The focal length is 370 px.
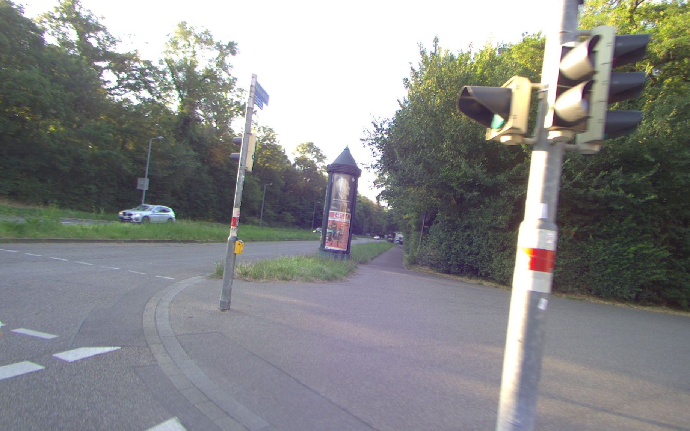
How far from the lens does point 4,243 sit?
33.7 feet

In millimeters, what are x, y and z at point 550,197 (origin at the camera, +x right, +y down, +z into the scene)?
(7480, -619, 13424)

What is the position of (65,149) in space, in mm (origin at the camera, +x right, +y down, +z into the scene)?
(-20622, -4631, 27724)

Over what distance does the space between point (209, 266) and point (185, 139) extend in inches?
1439

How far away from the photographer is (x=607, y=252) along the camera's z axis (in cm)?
1269

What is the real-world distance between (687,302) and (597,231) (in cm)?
401

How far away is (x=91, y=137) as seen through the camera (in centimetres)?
2896

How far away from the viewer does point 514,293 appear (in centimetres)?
1245

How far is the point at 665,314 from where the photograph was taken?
12194mm

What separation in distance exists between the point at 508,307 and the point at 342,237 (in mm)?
8788

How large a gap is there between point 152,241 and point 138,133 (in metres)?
23.5

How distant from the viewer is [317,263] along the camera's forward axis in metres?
13.5

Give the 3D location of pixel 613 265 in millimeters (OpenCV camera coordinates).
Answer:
(9448, 1682, 12888)

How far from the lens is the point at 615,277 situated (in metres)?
13.0

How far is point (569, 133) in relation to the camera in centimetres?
250

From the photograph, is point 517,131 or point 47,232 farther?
point 47,232

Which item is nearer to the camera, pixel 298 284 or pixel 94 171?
pixel 298 284

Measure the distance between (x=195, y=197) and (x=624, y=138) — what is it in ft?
162

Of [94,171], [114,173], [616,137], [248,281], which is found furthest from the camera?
[114,173]

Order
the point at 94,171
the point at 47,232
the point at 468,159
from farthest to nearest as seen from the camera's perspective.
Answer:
the point at 94,171 → the point at 468,159 → the point at 47,232

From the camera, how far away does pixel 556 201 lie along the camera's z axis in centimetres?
1320

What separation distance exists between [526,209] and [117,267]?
14438mm

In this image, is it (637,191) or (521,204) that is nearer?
(637,191)
